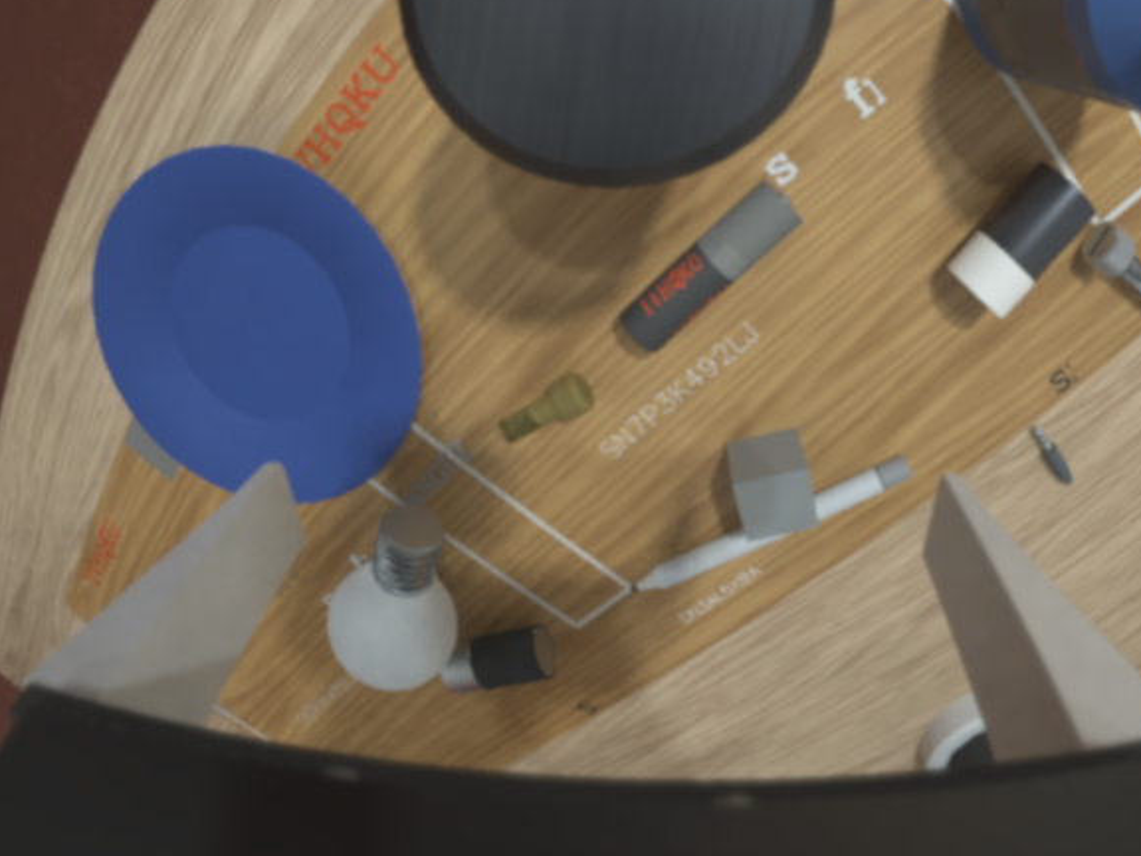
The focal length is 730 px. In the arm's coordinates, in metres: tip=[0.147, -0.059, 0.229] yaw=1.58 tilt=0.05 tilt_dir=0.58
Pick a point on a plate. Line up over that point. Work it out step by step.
Plate: pixel (256, 321)
Where the gripper would land: (631, 242)
Error right in the picture ≈ -0.141 m
Error up in the picture ≈ -0.023 m
Picture right, in the arm's axes = (cos(yaw), sin(yaw)) = (cos(1.58), sin(1.58)) = (-0.009, 1.000)
Picture up, in the arm's axes = (-sin(yaw), cos(yaw)) = (-1.000, -0.009)
Move = error right * picture right + error up * picture up = -0.141 * (-0.009, 1.000) + (-0.023) * (-1.000, -0.009) = (0.024, -0.141) m
Goal = tip + move = (0.147, -0.059) + (0.024, -0.141) = (0.171, -0.200) m
Distance to move = sqrt(0.024^2 + (-0.141)^2) = 0.143 m
Already lined up (within 0.02 m)? 0.143 >= 0.02, so no
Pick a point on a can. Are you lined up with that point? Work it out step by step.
Can: pixel (615, 62)
Where the gripper would land: (631, 242)
Error right in the picture ≈ 0.003 m
Error up in the picture ≈ 0.065 m
Picture right, in the arm's axes = (cos(yaw), sin(yaw)) = (cos(1.58), sin(1.58)) = (-0.009, 1.000)
Picture up, in the arm's axes = (-sin(yaw), cos(yaw)) = (-1.000, -0.009)
Move = error right * picture right + error up * picture up = 0.003 * (-0.009, 1.000) + 0.065 * (-1.000, -0.009) = (-0.065, 0.002) m
Goal = tip + move = (0.147, -0.059) + (-0.065, 0.002) = (0.082, -0.057) m
Distance to move = sqrt((-0.065)^2 + 0.002^2) = 0.065 m
Lined up (within 0.02 m)? 0.065 >= 0.02, so no
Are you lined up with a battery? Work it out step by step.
Battery: pixel (710, 266)
Where the gripper would land: (631, 242)
Error right in the picture ≈ 0.025 m
Error up in the picture ≈ -0.002 m
Picture right, in the arm's axes = (cos(yaw), sin(yaw)) = (cos(1.58), sin(1.58)) = (-0.009, 1.000)
Picture up, in the arm's axes = (-sin(yaw), cos(yaw)) = (-1.000, -0.009)
Move = error right * picture right + error up * picture up = 0.025 * (-0.009, 1.000) + (-0.002) * (-1.000, -0.009) = (0.002, 0.025) m
Goal = tip + move = (0.147, -0.059) + (0.002, 0.025) = (0.149, -0.034) m
Distance to move = sqrt(0.002^2 + 0.025^2) = 0.025 m
Lined up (within 0.02 m)? 0.025 >= 0.02, so no
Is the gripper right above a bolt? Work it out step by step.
Bolt: pixel (545, 409)
Where the gripper would land: (631, 242)
Error right in the picture ≈ -0.031 m
Error up in the picture ≈ -0.057 m
Picture right, in the arm's axes = (cos(yaw), sin(yaw)) = (cos(1.58), sin(1.58)) = (-0.009, 1.000)
Picture up, in the arm's axes = (-sin(yaw), cos(yaw)) = (-1.000, -0.009)
Move = error right * picture right + error up * picture up = -0.031 * (-0.009, 1.000) + (-0.057) * (-1.000, -0.009) = (0.057, -0.030) m
Goal = tip + move = (0.147, -0.059) + (0.057, -0.030) = (0.204, -0.089) m
Distance to move = sqrt(0.057^2 + (-0.030)^2) = 0.064 m
Lined up (within 0.02 m)? 0.064 >= 0.02, so no
